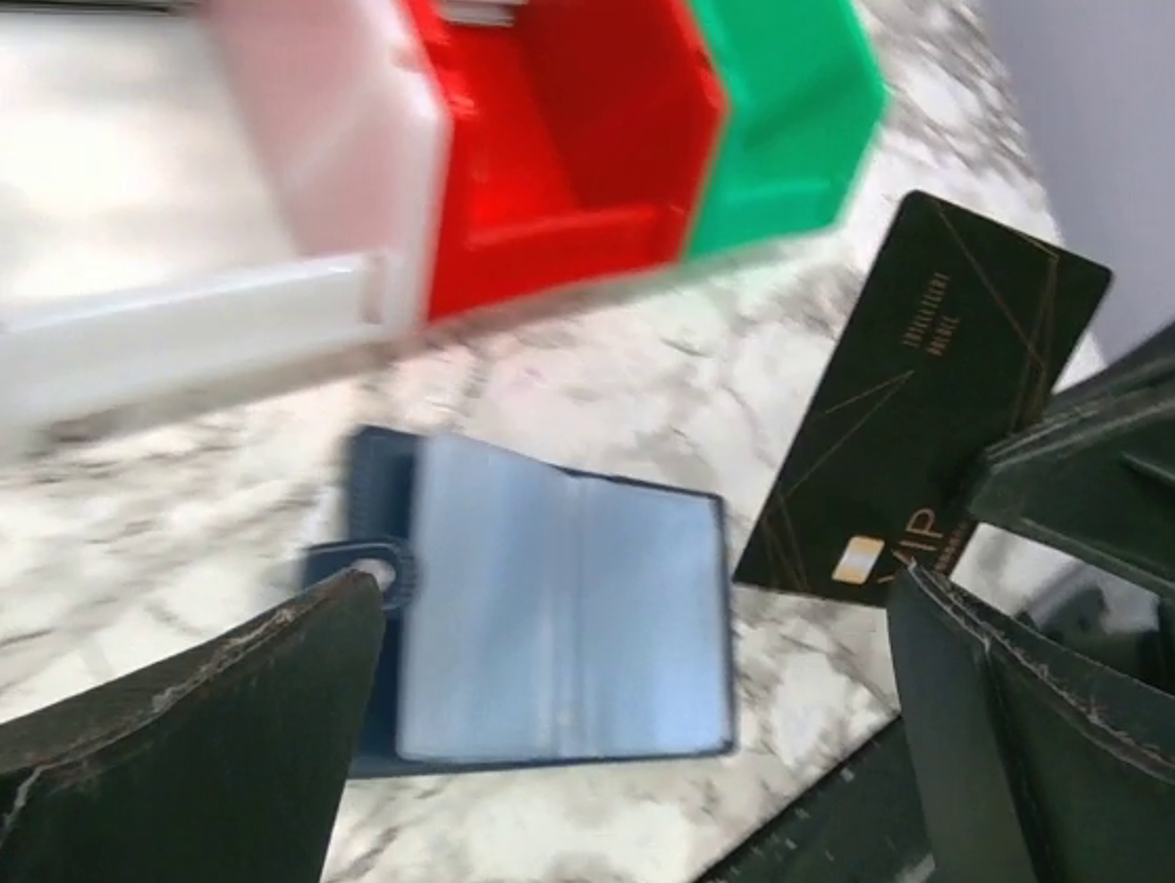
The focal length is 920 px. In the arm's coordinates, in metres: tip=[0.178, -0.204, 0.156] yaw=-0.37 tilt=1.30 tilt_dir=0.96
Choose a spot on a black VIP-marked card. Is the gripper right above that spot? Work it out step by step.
Black VIP-marked card: pixel (980, 300)
Spot straight below the gripper: (294, 675)
Error right in the image ≈ 0.052 m
Error up in the image ≈ 0.058 m
Image right, in the arm's axes = (cos(yaw), sin(yaw)) = (cos(-0.37), sin(-0.37)) = (0.932, -0.362)
Image up, in the arm's axes = (-sin(yaw), cos(yaw)) = (0.362, 0.932)
Move = error right · image right + error up · image up = 0.052 · (0.932, -0.362) + 0.058 · (0.362, 0.932) = (0.069, 0.035) m
Target = tip + move = (0.178, -0.204) + (0.069, 0.035) = (0.247, -0.169) m
Distance to move = √(0.069² + 0.035²) = 0.077 m
Lined up (within 0.02 m)? 0.077 ≥ 0.02, so no
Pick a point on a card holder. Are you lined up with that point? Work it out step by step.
Card holder: pixel (552, 664)
Spot straight below the gripper: (294, 675)
Error right in the image ≈ 0.077 m
Error up in the image ≈ 0.008 m
Image right, in the arm's axes = (cos(yaw), sin(yaw)) = (cos(-0.37), sin(-0.37)) = (0.932, -0.362)
Image up, in the arm's axes = (-sin(yaw), cos(yaw)) = (0.362, 0.932)
Move = error right · image right + error up · image up = 0.077 · (0.932, -0.362) + 0.008 · (0.362, 0.932) = (0.075, -0.020) m
Target = tip + move = (0.178, -0.204) + (0.075, -0.020) = (0.253, -0.224) m
Distance to move = √(0.075² + (-0.020)²) = 0.078 m
Lined up (within 0.02 m)? 0.078 ≥ 0.02, so no
